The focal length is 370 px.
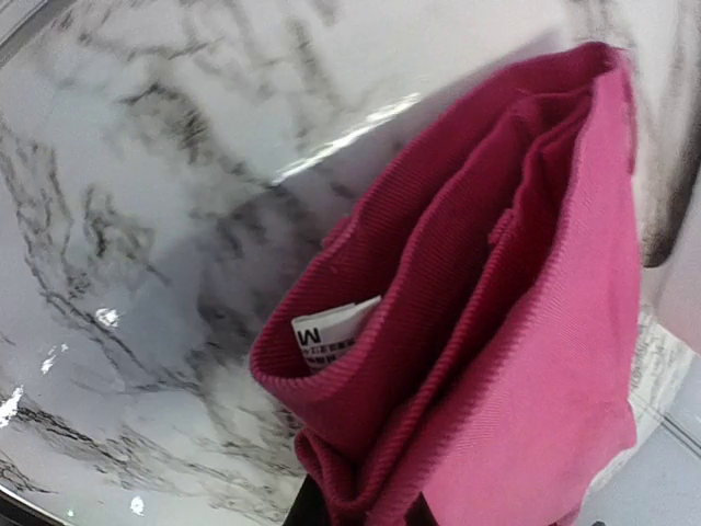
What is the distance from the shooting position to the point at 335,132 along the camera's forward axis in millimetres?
101

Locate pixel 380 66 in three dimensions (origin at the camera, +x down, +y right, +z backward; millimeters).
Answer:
(-60, 7, -97)

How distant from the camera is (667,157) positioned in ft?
0.590

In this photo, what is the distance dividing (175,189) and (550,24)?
147 millimetres

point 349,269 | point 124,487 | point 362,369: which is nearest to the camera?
point 362,369

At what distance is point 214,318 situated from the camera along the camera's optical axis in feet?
0.364

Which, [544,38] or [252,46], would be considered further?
[544,38]

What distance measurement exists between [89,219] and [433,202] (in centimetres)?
9.7

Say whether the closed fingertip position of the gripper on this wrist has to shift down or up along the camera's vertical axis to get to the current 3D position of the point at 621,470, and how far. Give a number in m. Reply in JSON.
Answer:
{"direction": "down", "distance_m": 0.498}

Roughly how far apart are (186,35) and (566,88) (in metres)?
0.126

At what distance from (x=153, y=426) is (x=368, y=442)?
9.0cm

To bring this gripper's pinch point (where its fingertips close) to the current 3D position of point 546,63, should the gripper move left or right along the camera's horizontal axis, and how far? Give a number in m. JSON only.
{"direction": "right", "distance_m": 0.067}

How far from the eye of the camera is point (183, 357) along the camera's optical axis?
11.2 centimetres

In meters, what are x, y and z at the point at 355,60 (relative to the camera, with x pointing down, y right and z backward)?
(-0.059, -0.001, -0.093)

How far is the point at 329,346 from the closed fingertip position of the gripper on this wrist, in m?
0.036

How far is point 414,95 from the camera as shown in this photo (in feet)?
0.343

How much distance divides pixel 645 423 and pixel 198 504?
2.624 ft

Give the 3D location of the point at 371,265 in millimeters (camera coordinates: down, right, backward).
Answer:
(-1, 4, -104)

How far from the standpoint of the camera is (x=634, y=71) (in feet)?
0.450

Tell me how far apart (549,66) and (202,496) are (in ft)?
0.776

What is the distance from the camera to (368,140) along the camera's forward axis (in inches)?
4.17

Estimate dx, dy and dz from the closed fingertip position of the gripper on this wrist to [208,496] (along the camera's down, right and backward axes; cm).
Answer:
(5.7, -7.3, -5.3)

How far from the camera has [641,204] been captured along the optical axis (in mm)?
184

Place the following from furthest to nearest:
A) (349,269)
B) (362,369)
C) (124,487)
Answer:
(124,487), (349,269), (362,369)

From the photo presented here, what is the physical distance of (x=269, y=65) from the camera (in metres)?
0.086

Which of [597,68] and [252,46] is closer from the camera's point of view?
[252,46]
